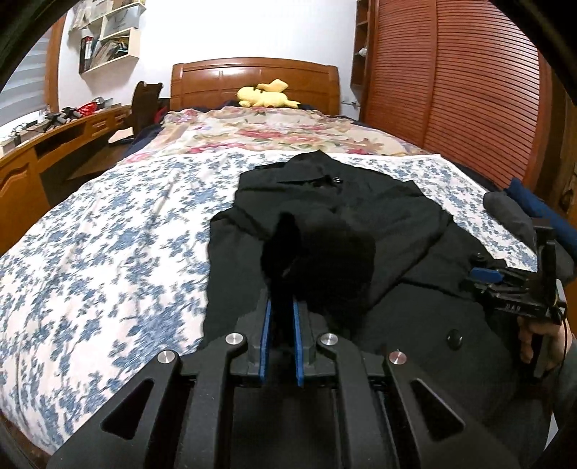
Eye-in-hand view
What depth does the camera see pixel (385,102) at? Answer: It's about 1.19 metres away.
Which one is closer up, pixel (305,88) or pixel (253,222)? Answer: Pixel (253,222) is closer.
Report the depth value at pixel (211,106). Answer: Maybe 1.43 metres.
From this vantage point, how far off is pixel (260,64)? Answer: About 1.34 metres from the camera.
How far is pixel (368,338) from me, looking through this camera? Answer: About 0.17 metres from the camera.
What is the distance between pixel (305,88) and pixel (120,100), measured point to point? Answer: That's roughly 1.59 metres.
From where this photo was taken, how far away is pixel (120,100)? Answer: The depth is 1.22 metres.
